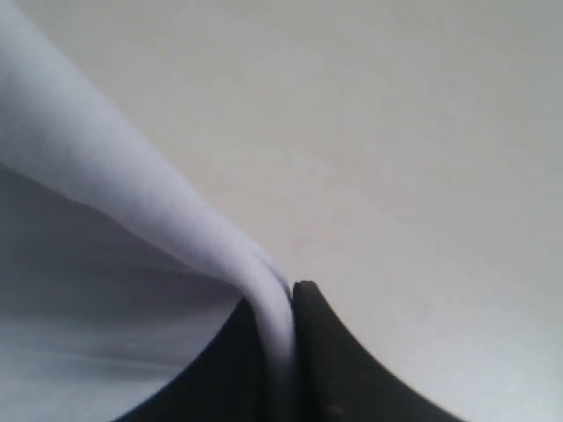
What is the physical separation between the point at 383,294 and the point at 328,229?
0.149 feet

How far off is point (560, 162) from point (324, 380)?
0.931 ft

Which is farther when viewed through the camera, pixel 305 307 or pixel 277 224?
pixel 277 224

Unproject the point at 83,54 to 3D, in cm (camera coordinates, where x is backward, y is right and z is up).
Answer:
(-17.7, -8.0, 5.7)

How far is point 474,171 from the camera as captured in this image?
259 millimetres

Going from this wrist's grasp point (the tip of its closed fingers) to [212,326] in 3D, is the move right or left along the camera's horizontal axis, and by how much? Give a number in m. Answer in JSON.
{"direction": "left", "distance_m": 0.028}

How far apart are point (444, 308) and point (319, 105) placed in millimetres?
128

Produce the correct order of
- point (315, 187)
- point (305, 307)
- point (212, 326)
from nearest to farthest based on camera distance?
1. point (305, 307)
2. point (212, 326)
3. point (315, 187)

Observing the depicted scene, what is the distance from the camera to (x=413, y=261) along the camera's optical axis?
233 mm

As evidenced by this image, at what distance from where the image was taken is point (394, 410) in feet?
0.206

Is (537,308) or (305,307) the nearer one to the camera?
(305,307)

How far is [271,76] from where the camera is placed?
0.704 ft

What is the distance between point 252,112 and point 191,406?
0.161 metres

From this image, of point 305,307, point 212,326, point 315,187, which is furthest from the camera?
point 315,187

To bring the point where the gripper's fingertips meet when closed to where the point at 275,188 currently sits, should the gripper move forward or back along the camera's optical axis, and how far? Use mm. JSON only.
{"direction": "forward", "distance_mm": 87}

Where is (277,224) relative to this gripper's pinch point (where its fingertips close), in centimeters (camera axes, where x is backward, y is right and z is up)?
(-8.5, -0.3, 2.0)

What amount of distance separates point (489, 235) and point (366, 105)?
0.107 meters

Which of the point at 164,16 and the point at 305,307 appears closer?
the point at 305,307

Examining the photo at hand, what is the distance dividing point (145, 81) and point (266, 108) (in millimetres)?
57

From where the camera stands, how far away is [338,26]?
0.234m

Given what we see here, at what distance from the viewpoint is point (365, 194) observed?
0.745 ft

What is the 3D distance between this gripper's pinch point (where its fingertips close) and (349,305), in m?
0.102

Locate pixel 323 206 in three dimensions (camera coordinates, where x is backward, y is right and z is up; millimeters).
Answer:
(-216, 22, -5)

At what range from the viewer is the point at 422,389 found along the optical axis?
0.736ft

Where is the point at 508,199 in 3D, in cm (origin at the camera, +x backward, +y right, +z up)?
(-26.6, 13.9, -0.2)

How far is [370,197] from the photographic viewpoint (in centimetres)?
22.8

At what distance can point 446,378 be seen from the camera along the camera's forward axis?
23.1 cm
